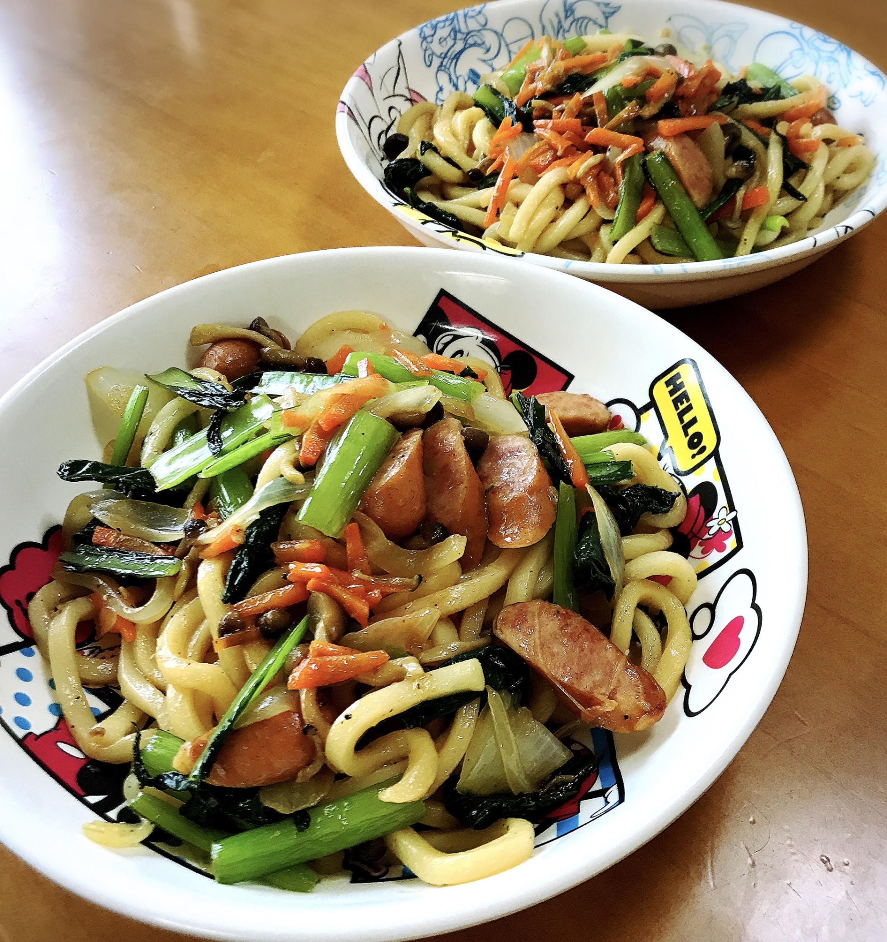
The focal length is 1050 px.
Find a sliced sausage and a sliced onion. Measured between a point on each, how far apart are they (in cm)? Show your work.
Sliced sausage: pixel (581, 665), depth ~ 26.2 cm
Sliced onion: pixel (609, 540), depth ~ 28.3 cm
Offset in the image plane ~ 3.2 cm
Depth offset = 28.3 - 26.2 = 2.1 cm
Distance = sqrt(offset in the image plane**2 + depth offset**2) = sqrt(3.2**2 + 2.1**2) = 3.8 cm
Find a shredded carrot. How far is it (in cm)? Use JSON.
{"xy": [332, 665], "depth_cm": 25.5}
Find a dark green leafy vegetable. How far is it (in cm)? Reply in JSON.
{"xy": [246, 698], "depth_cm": 25.4}
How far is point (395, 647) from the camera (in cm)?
26.9
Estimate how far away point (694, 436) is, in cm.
30.8
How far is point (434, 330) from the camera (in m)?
0.361
